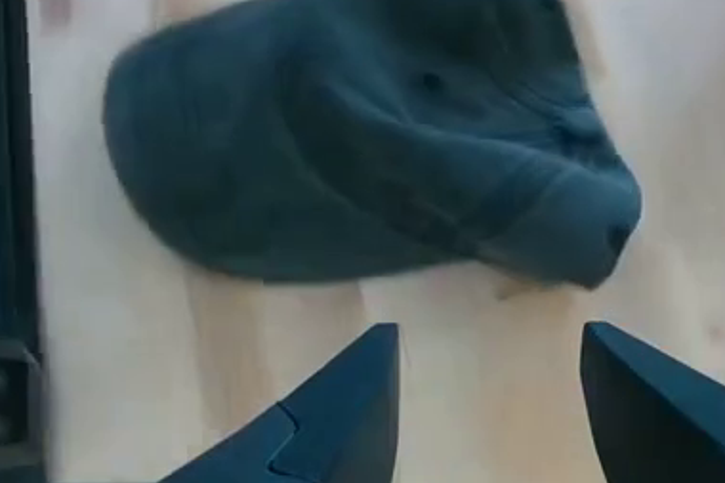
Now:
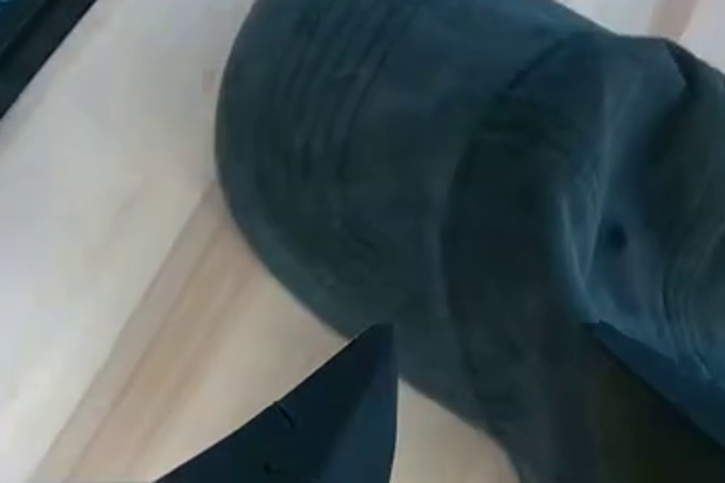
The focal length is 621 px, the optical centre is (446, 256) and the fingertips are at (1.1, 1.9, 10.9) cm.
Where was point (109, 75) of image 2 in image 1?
[75, 257]
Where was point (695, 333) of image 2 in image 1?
[538, 90]
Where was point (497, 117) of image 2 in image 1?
[284, 87]
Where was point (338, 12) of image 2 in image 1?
[150, 110]
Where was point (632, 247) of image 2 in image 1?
[448, 77]
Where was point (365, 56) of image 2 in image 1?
[183, 114]
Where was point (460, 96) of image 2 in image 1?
[254, 92]
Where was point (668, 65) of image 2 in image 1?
out of view
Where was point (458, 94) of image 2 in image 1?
[252, 92]
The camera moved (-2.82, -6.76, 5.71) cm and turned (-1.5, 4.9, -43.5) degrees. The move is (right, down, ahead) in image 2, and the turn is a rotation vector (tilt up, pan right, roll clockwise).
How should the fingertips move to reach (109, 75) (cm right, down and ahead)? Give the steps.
Match in image 1: (75, 257)
Lens distortion: small
Corrected for the turn = (75, 257) rotated by (1.5, -4.9, 43.5) degrees = (117, -49)
Disparity in y = -49 - 75 = -124 px
Pixels from centre = -49 - 256 = -305 px
Depth = (focal length · move down - pixels from centre · move ahead) / disparity = (621 · (-6.76) - (-305) · 5.71) / (-124) = (-4197.96 - (-1741.55)) / (-124) = -2456.41 / (-124) = 19.8 cm
Right of the camera ≈ -10.9 cm
Down from the camera ≈ -5.8 cm
From the fingertips = (right, down, depth) - fingertips = (-10.9, -5.8, 19.8) - (1.1, 1.9, 10.9) = (-12.0, -7.7, 8.9) cm
Between the fingers? no
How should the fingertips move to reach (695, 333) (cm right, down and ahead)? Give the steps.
Match in image 1: (538, 90)
Lens distortion: small
Corrected for the turn = (538, 90) rotated by (1.5, -4.9, 43.5) degrees = (583, 166)
Disparity in y = 166 - 333 = -167 px
Pixels from centre = 166 - 256 = -90 px
Depth = (focal length · move down - pixels from centre · move ahead) / disparity = (621 · (-6.76) - (-90) · 5.71) / (-167) = (-4197.96 - (-513.9)) / (-167) = -3684.06 / (-167) = 22.1 cm
Right of the camera = (x - centre x) · depth / focal length = (695 - 446) · 22.1 / 621 = 8.9 cm
Down from the camera = (y - centre y) · depth / focal length = (333 - 256) · 22.1 / 621 = 2.7 cm
From the fingertips = (right, down, depth) - fingertips = (8.9, 2.7, 22.1) - (1.1, 1.9, 10.9) = (7.8, 0.8, 11.2) cm
Between the fingers? no
